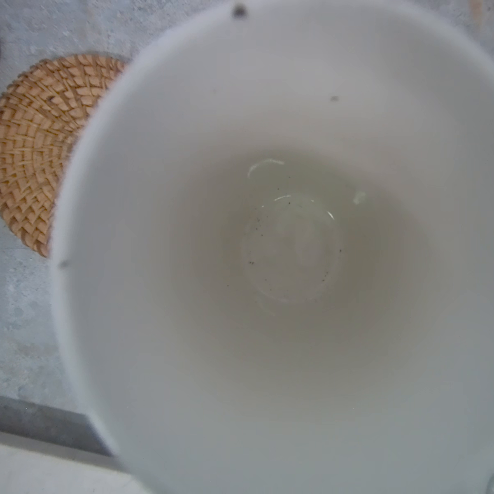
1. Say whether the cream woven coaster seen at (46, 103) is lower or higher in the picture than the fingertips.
higher
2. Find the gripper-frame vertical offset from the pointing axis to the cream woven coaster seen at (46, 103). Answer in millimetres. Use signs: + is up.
85
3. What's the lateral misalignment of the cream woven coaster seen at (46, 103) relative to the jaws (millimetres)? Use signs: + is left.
126
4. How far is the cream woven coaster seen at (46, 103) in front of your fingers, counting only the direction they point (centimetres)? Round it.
10
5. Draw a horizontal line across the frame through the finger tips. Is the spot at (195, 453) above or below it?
below
